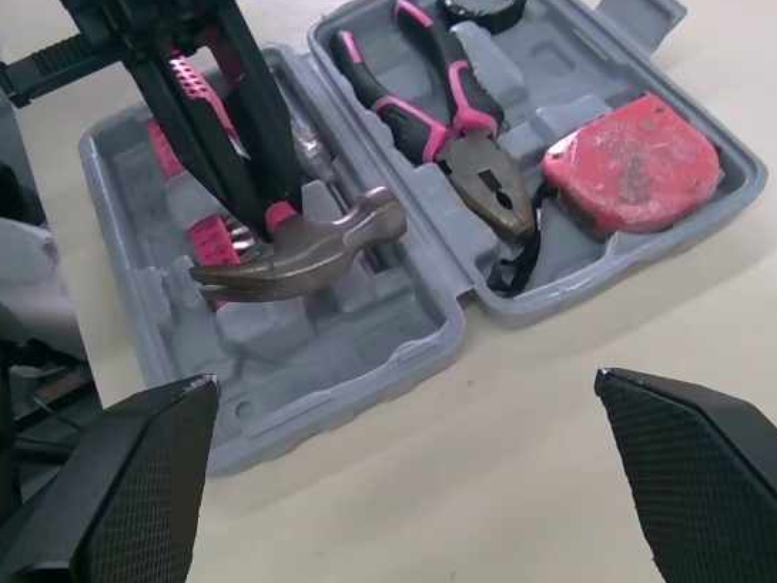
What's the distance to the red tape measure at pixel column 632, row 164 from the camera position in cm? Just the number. 22.1
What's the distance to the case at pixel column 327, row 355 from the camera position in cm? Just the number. 21.8
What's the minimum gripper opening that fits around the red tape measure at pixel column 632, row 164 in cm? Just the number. 5.8
